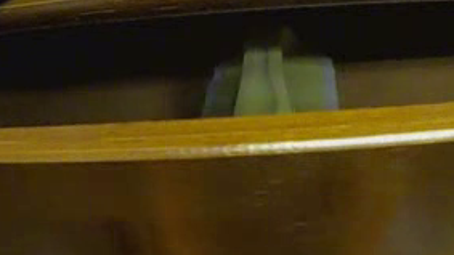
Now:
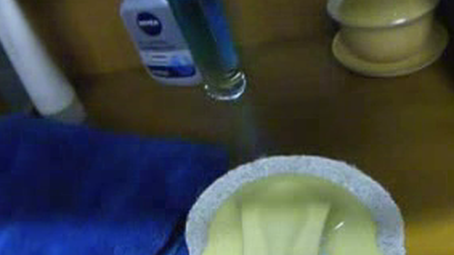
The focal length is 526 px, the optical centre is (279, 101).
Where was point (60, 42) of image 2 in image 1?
out of view
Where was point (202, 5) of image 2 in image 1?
out of view
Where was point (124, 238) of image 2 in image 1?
out of view
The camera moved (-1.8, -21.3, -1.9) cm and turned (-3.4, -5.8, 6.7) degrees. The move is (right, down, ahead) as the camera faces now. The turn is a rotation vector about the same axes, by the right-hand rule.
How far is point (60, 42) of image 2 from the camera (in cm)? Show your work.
In image 1: out of view, so can't triangulate
Estimated depth ≈ 48.4 cm
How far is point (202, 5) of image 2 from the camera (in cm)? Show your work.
In image 1: out of view, so can't triangulate
Estimated depth ≈ 35.4 cm
